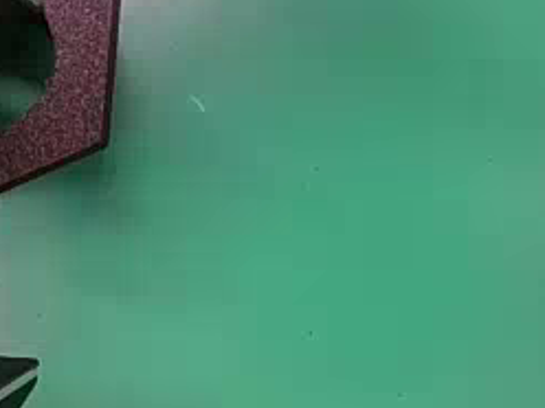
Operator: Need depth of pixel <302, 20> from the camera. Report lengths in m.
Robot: 0.223 m
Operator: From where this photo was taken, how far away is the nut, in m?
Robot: 0.147 m
